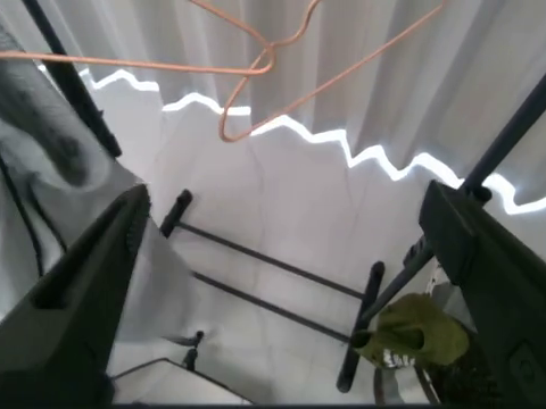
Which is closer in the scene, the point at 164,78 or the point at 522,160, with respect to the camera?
the point at 522,160

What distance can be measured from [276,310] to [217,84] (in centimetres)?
89.9

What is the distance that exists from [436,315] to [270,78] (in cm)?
98.5

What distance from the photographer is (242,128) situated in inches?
58.59

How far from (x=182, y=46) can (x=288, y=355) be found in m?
1.187

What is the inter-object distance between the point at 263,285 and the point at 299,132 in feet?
2.069

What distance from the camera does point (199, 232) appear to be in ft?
4.198

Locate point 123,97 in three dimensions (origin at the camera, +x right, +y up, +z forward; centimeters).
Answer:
(-67.2, 48.0, 160.7)

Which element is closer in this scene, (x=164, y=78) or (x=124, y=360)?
(x=124, y=360)

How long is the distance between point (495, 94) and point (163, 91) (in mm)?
1200

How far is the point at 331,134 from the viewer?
1448mm

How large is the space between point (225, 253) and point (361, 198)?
52.3 cm

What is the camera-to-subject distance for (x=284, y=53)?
47.99 inches

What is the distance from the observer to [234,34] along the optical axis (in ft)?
4.075

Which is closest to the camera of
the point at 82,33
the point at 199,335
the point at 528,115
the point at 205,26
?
the point at 528,115

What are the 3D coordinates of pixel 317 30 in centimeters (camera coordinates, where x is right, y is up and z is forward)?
(13.0, 51.6, 108.7)

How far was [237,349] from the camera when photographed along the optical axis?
1.118m

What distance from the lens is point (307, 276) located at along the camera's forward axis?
47.62 inches

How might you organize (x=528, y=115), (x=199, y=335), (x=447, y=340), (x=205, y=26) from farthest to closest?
1. (x=205, y=26)
2. (x=199, y=335)
3. (x=447, y=340)
4. (x=528, y=115)

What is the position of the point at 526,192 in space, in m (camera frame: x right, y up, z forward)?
(0.860, 0.041, 1.278)

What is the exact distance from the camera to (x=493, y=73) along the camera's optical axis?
3.317ft

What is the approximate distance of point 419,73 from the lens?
3.588 ft

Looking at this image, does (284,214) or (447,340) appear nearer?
(447,340)
